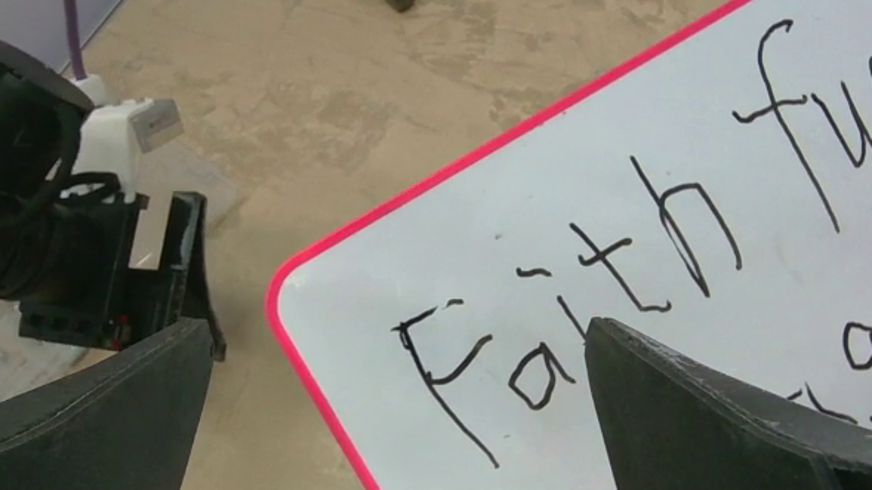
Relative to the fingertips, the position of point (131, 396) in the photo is lower.
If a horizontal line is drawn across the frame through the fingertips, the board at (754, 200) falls above it.
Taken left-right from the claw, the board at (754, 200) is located 17.9 centimetres right.
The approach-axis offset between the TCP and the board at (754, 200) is 14.6 centimetres.
